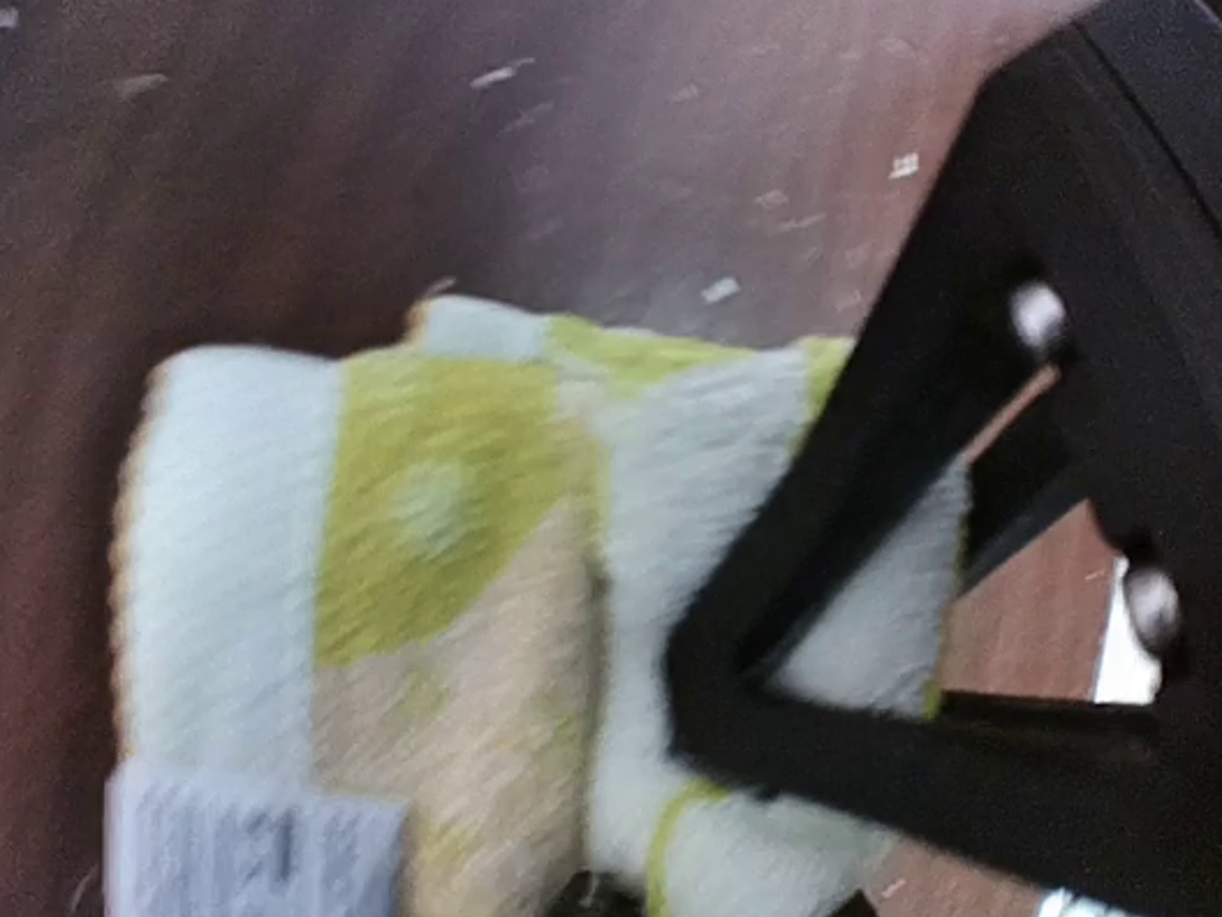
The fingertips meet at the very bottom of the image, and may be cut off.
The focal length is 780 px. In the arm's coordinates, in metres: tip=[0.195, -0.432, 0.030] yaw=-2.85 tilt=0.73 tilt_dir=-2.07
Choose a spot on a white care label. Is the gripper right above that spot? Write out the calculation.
White care label: at (253, 890)
Spot straight below the gripper: (706, 910)
Offset right in the image ≈ -0.055 m
Offset up in the image ≈ 0.007 m
Image right, in the arm's axes = (cos(yaw), sin(yaw)) = (cos(-2.85), sin(-2.85)) = (-0.958, -0.287)
Image up, in the arm's axes = (-sin(yaw), cos(yaw)) = (0.287, -0.958)
Move = offset right × image right + offset up × image up = -0.055 × (-0.958, -0.287) + 0.007 × (0.287, -0.958) = (0.055, 0.009) m
Target = tip + move = (0.195, -0.432) + (0.055, 0.009) = (0.250, -0.423) m
Length of the move = √(0.055² + 0.009²) = 0.056 m
Lined up (within 0.02 m)? 0.056 ≥ 0.02, so no
